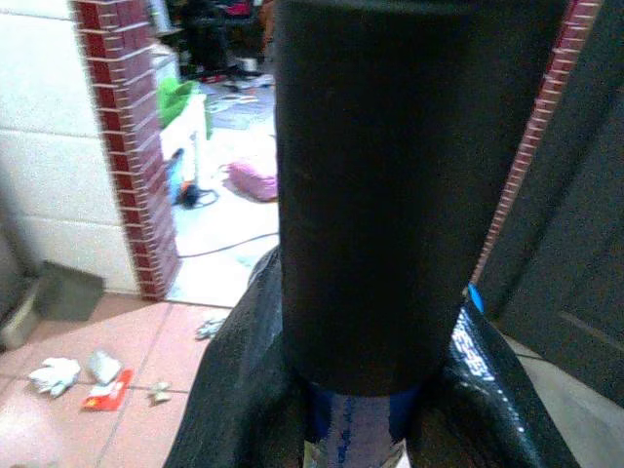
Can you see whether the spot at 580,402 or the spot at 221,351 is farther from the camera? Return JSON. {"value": "spot at 580,402"}
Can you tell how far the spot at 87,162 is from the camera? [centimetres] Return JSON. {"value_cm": 88.6}
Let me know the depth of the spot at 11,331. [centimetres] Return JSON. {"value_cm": 93.4}
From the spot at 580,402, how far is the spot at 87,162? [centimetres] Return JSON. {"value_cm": 129.3}
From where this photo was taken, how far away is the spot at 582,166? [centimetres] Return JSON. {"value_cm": 82.3}
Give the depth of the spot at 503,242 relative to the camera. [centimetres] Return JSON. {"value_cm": 96.2}
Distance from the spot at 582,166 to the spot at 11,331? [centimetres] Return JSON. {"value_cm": 133.9}
